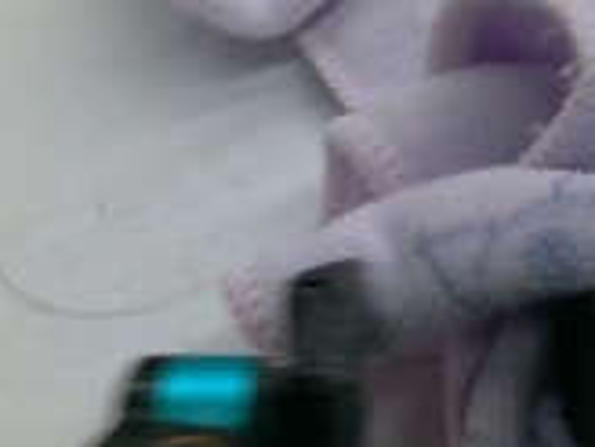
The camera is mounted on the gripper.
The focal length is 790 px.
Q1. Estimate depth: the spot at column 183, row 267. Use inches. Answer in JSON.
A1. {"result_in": 6.0}

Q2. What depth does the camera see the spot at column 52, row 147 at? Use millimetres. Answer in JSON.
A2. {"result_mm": 177}

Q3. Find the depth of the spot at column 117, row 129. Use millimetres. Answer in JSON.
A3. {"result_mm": 178}

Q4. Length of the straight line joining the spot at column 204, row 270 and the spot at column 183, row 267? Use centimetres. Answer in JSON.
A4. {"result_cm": 0.4}

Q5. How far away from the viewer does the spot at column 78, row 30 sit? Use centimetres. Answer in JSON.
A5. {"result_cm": 20.1}

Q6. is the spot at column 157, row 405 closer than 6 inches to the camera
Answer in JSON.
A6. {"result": true}

